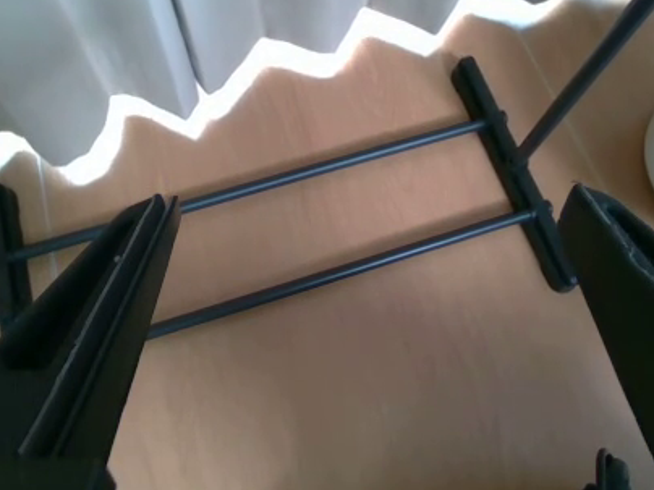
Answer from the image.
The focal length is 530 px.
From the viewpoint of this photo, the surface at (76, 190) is 32 in away.
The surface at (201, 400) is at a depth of 28 in.
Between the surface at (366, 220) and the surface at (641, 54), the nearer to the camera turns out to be the surface at (366, 220).
